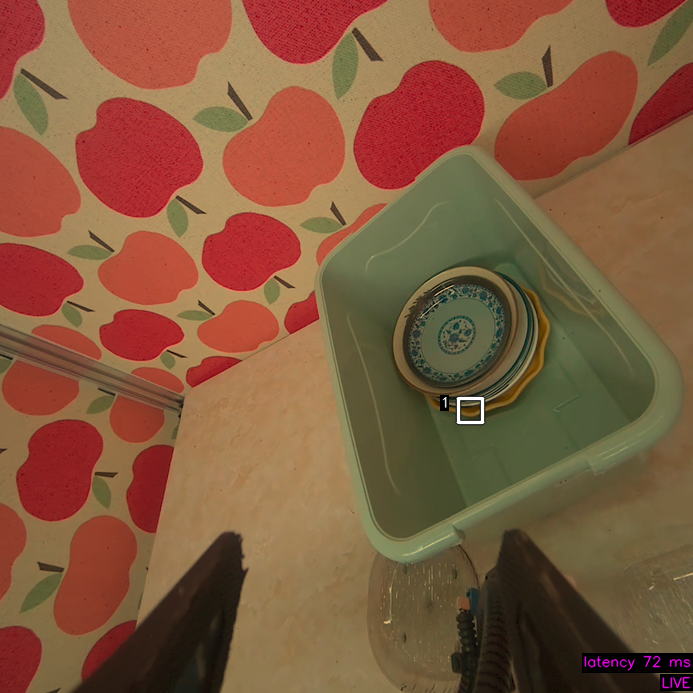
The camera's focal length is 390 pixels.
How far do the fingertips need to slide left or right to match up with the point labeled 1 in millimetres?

Right: 132 mm.

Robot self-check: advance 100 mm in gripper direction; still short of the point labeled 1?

Yes.

